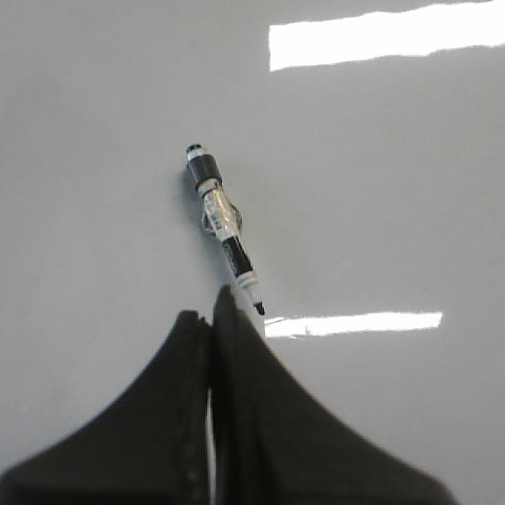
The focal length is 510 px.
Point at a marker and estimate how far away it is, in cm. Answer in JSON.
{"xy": [221, 220], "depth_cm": 37.4}
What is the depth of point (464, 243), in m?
0.387
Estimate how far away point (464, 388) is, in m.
0.359
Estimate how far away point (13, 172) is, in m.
0.415
